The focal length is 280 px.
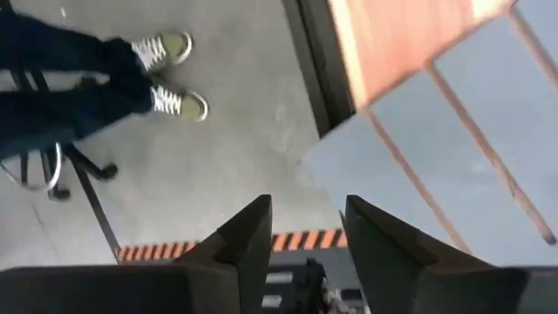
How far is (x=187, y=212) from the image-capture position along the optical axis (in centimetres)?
120.7

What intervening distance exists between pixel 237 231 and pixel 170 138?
112.7 centimetres

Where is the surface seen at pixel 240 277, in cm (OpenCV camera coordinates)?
(-0.9, 2.6, 6.2)

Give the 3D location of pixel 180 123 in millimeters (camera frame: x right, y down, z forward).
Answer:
(-392, -134, 1077)

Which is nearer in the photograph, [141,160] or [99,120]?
[99,120]

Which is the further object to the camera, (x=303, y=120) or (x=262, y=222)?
(x=303, y=120)

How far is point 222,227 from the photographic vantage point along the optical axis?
7.6 cm

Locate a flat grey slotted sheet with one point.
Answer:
[436, 166]

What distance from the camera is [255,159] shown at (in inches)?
40.03

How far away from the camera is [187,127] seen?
1.07m

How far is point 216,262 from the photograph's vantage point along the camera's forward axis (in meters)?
0.06

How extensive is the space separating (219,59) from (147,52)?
0.872 feet

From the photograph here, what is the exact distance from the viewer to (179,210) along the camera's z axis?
48.04 inches

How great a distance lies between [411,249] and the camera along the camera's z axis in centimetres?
6.4

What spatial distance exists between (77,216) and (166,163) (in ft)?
2.40

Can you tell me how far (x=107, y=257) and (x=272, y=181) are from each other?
1.11m

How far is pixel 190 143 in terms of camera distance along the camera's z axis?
109.0cm

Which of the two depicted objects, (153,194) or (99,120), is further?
(153,194)
